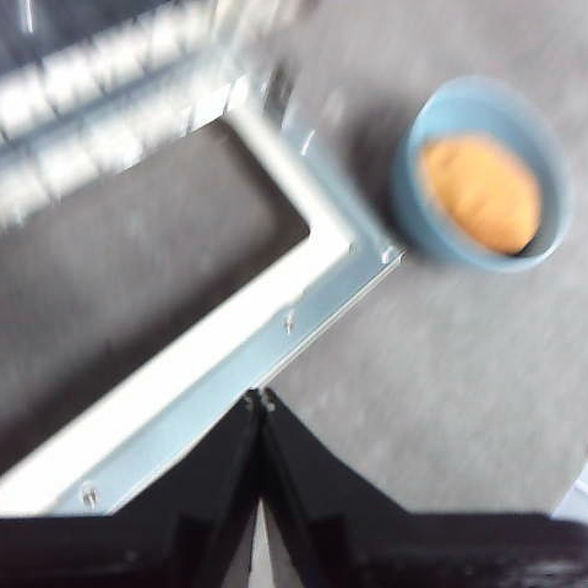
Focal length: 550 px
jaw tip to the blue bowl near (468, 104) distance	0.32 metres
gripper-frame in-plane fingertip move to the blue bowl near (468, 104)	right 0.14 metres; up 0.06 metres
